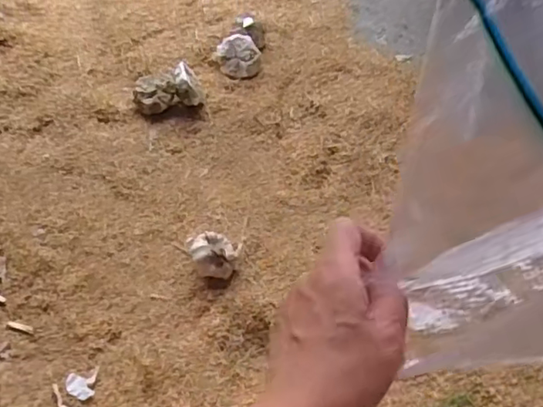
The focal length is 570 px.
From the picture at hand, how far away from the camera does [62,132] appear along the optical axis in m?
0.910

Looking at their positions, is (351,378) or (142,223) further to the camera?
(142,223)

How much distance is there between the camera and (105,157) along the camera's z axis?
87.9 cm

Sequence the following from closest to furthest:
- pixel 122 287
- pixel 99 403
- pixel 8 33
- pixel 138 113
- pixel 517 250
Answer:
1. pixel 517 250
2. pixel 99 403
3. pixel 122 287
4. pixel 138 113
5. pixel 8 33

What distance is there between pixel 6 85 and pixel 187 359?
0.568 meters

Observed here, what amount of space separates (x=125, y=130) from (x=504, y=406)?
26.20 inches

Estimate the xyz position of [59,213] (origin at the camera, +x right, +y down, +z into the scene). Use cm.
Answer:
(-31.0, 1.4, 82.5)

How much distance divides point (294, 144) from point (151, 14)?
0.403 m

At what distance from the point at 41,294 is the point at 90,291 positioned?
0.065 meters

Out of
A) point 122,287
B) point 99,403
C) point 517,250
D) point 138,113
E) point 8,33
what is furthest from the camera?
point 8,33

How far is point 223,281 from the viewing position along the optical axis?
2.538ft

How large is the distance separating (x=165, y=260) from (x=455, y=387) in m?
0.414

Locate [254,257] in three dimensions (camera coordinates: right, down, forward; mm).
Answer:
(-23, 76, 801)

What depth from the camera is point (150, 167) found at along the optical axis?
2.912 ft

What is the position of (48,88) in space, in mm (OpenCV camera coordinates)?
(-373, -194, 949)

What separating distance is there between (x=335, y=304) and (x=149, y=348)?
471 millimetres

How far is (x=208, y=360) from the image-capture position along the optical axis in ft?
2.344

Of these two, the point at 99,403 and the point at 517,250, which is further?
the point at 99,403

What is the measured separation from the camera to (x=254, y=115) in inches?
37.57

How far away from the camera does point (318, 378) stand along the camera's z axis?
0.945 feet

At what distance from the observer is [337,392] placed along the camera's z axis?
0.288 metres

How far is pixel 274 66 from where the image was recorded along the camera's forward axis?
3.317ft

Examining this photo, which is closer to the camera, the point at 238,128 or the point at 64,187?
the point at 64,187
